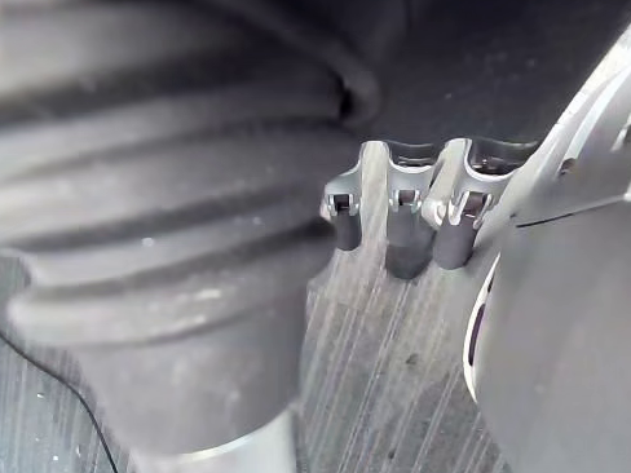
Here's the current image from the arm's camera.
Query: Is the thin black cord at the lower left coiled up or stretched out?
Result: It is stretched out in a gentle curve, not coiled.
Query: How distant is the point at x=607, y=252 from the floor located at x=405, y=374 (mm)? A rough figure will do.
Result: 566
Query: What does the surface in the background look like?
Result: Grey with streaky parallel lines
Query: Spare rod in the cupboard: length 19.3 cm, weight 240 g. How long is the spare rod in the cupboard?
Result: 19.3 cm
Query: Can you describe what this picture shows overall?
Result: A large, blurry grey ribbed object fills the left side, with a pale section at its bottom. Near the middle are shiny, curved clip-like parts with dark rounded pieces below them, and a smooth grey shape is at the right. Behind them is a streaked grey surface.
